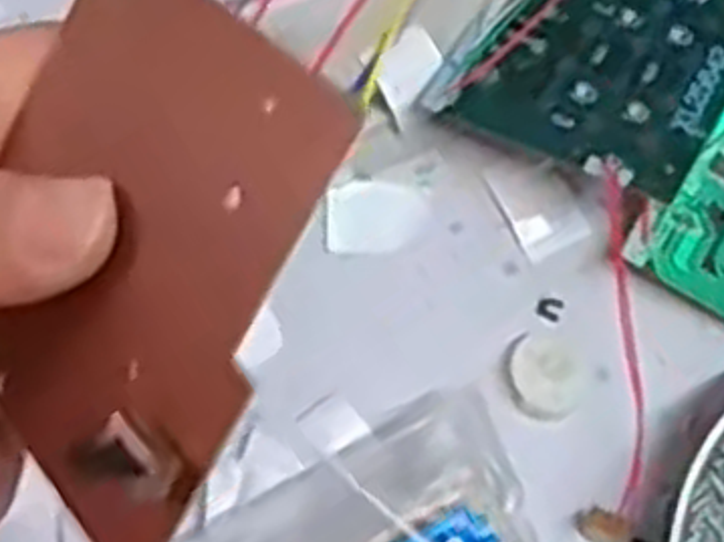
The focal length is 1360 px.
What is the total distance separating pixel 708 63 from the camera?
372 millimetres

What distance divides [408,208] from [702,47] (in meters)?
0.093

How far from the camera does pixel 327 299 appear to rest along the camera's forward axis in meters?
0.374

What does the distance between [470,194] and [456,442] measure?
0.259 ft

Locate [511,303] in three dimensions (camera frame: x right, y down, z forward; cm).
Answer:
(4.1, 0.9, 38.0)

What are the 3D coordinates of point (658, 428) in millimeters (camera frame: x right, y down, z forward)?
(81, 42, 378)

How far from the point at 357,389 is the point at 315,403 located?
0.012 metres

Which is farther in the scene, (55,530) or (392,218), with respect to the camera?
(392,218)

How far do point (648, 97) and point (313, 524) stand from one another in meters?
0.144

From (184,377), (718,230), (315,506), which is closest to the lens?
(184,377)

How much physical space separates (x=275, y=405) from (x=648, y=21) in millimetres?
150

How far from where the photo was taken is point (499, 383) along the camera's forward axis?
14.64 inches

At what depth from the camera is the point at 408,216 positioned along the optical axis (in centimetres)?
38.4

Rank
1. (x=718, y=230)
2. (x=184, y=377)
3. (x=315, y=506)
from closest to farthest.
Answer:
(x=184, y=377) < (x=315, y=506) < (x=718, y=230)

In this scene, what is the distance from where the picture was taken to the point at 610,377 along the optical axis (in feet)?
1.236

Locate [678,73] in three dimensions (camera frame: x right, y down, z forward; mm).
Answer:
(86, -54, 372)

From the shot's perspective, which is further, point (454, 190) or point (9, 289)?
point (454, 190)

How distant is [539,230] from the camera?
15.20 inches

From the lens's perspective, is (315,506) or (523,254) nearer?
(315,506)

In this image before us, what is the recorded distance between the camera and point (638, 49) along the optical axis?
0.376m

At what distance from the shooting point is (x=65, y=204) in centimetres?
19.6

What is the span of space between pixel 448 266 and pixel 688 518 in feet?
0.299

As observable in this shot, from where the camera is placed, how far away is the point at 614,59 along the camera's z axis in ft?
1.230
